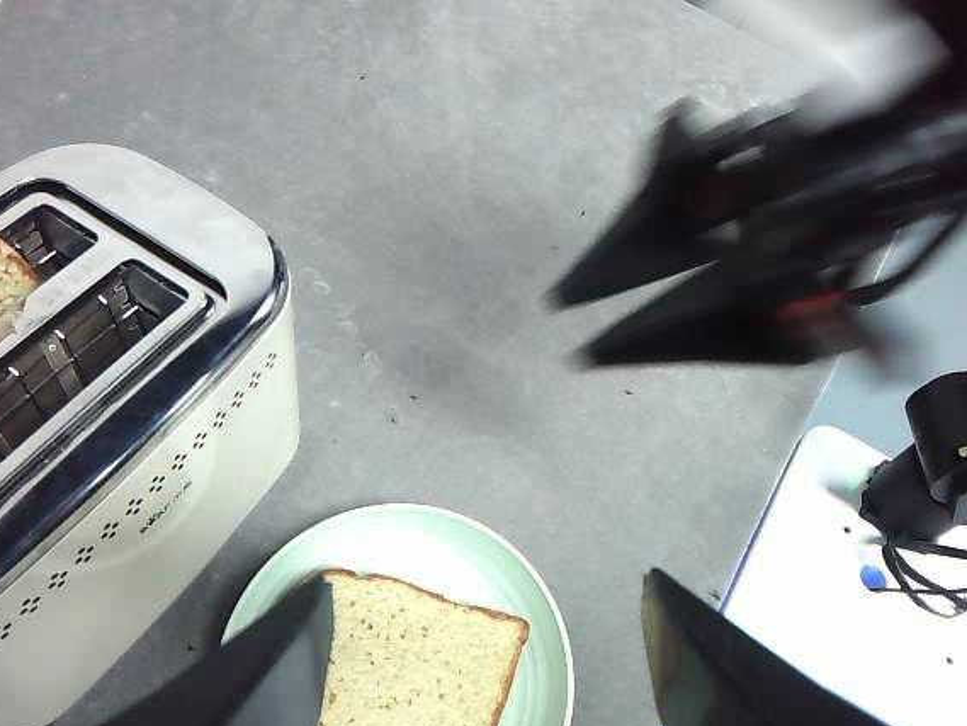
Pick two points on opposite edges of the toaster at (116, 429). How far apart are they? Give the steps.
True size ≈ 26.4 cm
Opposite edges: (116, 148), (116, 658)
Size in pixels = 658 - 148 = 510 px
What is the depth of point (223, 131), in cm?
66.7
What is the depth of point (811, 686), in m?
0.086
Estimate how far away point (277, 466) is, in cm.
48.5
